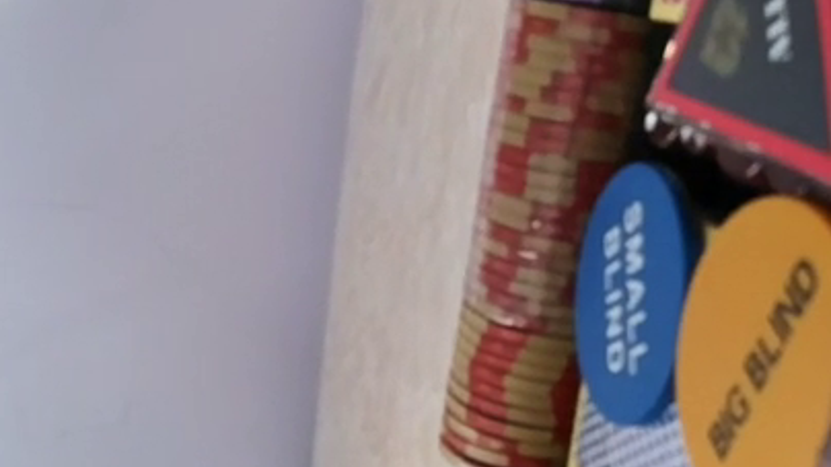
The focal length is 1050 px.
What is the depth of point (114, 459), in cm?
74.1
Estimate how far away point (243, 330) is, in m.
0.752
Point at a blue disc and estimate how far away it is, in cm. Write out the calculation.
Position in the image: (642, 249)
Endpoints: (608, 418), (658, 168)
Apparent size = √((658 - 608)² + (418 - 168)²) = 255 px
Actual size ≈ 4.7 cm
Distance = focal length · actual size / apparent size = 1050 · 4.7 / 255 = 19.4 cm
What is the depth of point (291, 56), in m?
0.718
